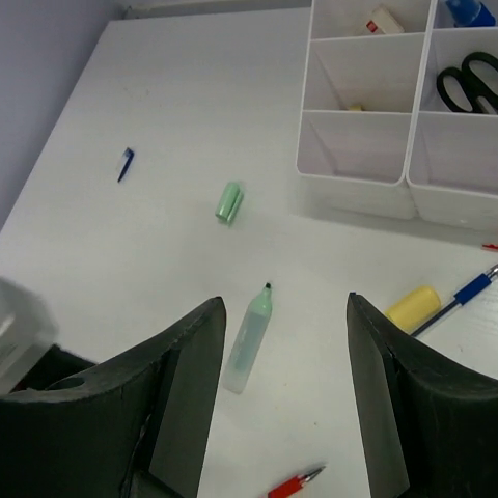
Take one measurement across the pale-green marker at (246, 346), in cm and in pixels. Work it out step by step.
Real size ~ 10.7 cm
Edge pixels: (230, 391), (269, 283)
Size in pixels = sqrt((269 - 230)**2 + (391 - 283)**2) = 115 px
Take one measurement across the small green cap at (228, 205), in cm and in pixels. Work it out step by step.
Real size ~ 4.4 cm
Edge pixels: (222, 222), (237, 184)
Size in pixels = sqrt((237 - 222)**2 + (222 - 184)**2) = 41 px
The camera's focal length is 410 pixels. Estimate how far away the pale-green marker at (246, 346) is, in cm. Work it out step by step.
Distance from the camera = focal length * real size / size in pixels = 410 * 10.7 / 115 = 38.1 cm
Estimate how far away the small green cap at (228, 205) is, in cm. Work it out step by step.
Distance from the camera = focal length * real size / size in pixels = 410 * 4.4 / 41 = 44.0 cm
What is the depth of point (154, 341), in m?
0.10
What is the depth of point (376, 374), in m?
0.09
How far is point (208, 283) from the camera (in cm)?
43.2
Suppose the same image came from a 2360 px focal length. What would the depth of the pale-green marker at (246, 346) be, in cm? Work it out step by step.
Distance from the camera = focal length * real size / size in pixels = 2360 * 10.7 / 115 = 219.6 cm
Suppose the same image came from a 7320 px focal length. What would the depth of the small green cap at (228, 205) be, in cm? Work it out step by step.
Distance from the camera = focal length * real size / size in pixels = 7320 * 4.4 / 41 = 785.6 cm
